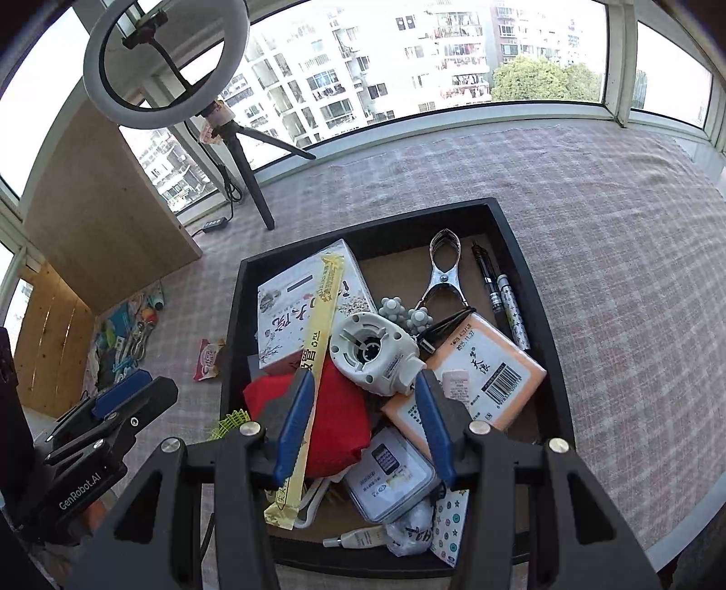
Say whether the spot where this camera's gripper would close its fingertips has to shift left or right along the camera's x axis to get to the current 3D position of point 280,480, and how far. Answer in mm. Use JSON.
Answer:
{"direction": "left", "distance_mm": 24}

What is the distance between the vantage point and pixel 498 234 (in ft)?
0.828

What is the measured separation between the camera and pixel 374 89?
0.387m

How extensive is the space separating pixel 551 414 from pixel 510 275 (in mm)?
135

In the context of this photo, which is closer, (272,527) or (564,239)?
(272,527)

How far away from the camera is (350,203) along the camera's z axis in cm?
39.2

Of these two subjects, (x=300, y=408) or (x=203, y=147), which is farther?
(x=203, y=147)

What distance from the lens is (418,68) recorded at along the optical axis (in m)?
0.353

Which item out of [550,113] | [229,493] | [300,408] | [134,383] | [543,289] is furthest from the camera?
[550,113]

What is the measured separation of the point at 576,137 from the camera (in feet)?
1.093

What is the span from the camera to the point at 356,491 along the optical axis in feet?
0.615

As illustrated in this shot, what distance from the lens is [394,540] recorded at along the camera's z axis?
0.549 feet

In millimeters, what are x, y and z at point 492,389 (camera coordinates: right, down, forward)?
(96, 64, 184)

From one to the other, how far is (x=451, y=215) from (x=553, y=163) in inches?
9.48

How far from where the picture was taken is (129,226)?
378 mm

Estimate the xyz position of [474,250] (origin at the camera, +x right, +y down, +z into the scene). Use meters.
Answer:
(0.121, -0.056, 0.285)

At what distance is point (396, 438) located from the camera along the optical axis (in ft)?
0.672

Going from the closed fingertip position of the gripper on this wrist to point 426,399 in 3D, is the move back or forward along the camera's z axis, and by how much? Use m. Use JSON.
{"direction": "back", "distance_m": 0.032}

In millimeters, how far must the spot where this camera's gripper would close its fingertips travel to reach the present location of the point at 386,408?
89

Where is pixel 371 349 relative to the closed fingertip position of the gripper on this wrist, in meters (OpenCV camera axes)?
(0.005, -0.002, 0.072)

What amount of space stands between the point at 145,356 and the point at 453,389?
1.693 ft

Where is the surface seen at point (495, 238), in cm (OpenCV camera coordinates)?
(13.8, -6.7, 26.6)

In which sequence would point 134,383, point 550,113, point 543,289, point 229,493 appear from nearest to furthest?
point 229,493 → point 134,383 → point 543,289 → point 550,113

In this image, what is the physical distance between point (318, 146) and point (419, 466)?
528mm

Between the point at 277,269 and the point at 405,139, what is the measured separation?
1.068ft

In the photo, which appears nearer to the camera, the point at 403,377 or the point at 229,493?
the point at 229,493

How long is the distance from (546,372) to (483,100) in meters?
0.498
